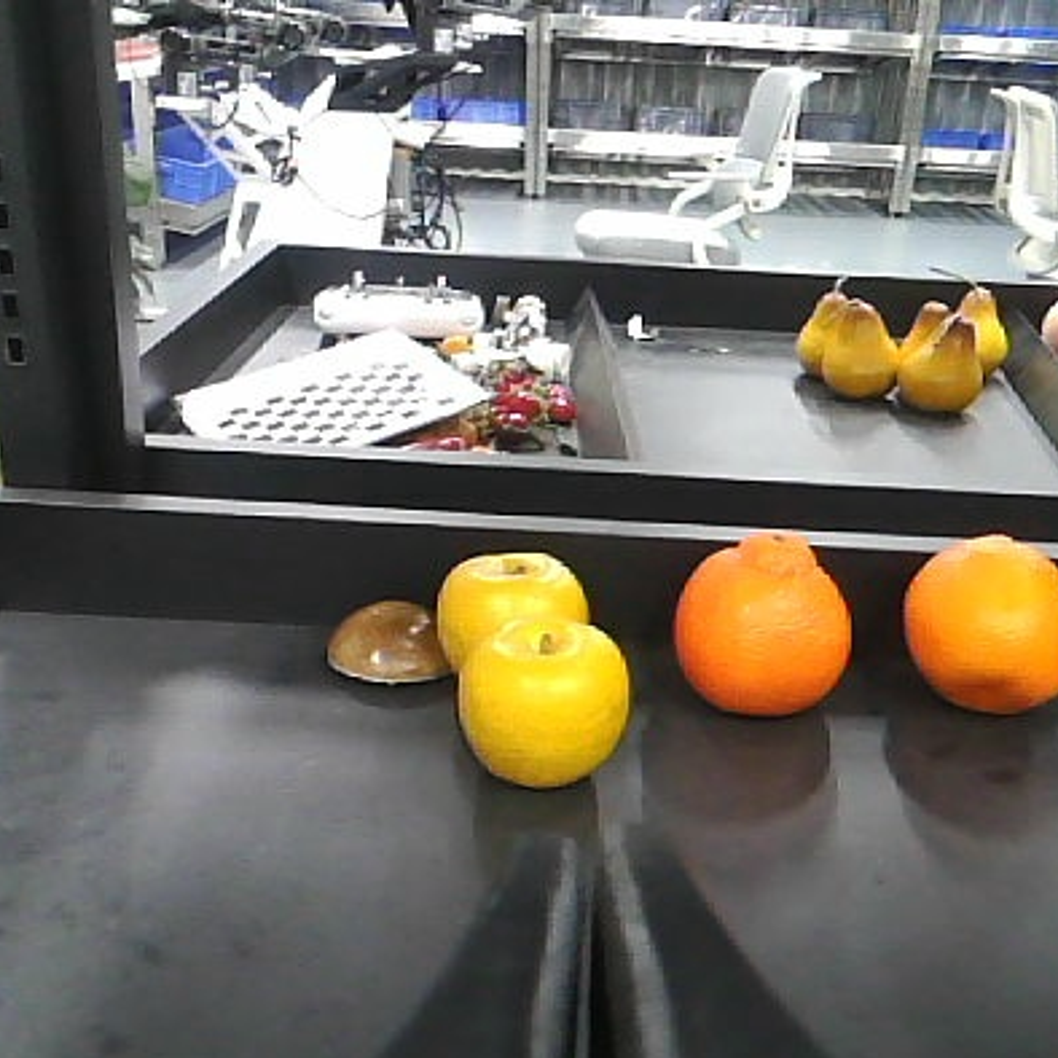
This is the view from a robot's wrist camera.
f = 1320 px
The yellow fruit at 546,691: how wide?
3.2 inches

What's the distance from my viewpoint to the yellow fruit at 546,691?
24.4 inches

